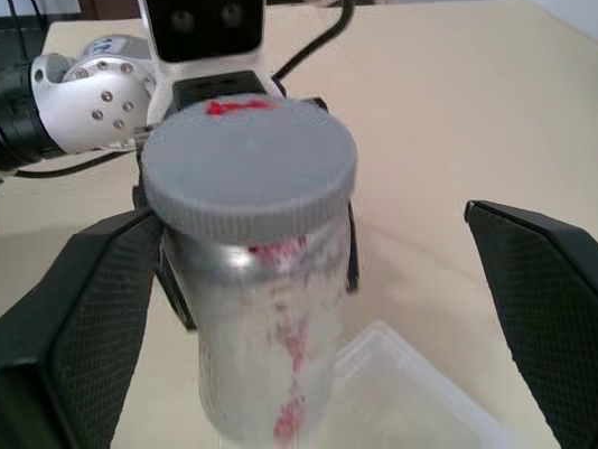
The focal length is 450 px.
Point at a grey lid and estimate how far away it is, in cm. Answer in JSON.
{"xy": [244, 169], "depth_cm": 9.0}
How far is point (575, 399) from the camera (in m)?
0.07
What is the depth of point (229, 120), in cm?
10.7
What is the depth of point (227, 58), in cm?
16.7
